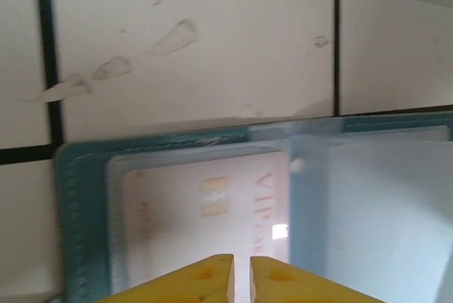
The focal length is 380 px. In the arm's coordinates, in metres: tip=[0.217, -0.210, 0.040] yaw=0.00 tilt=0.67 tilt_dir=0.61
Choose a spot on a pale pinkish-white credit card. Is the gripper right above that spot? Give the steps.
Pale pinkish-white credit card: at (188, 212)
Going straight down, the gripper lands at: (194, 239)
Error right in the picture ≈ -0.001 m
Error up in the picture ≈ 0.009 m
Picture right, in the arm's axes = (cos(yaw), sin(yaw)) = (cos(0.00), sin(0.00)) = (1.000, 0.000)
Picture up, in the arm's axes = (-sin(yaw), cos(yaw)) = (0.000, 1.000)
Move = error right × picture right + error up × picture up = -0.001 × (1.000, 0.000) + 0.009 × (0.000, 1.000) = (-0.001, 0.009) m
New position = tip + move = (0.217, -0.210) + (-0.001, 0.009) = (0.216, -0.201) m
Length of the move = √((-0.001)² + 0.009²) = 0.009 m
Lined up (within 0.02 m)? 0.009 < 0.02, so yes
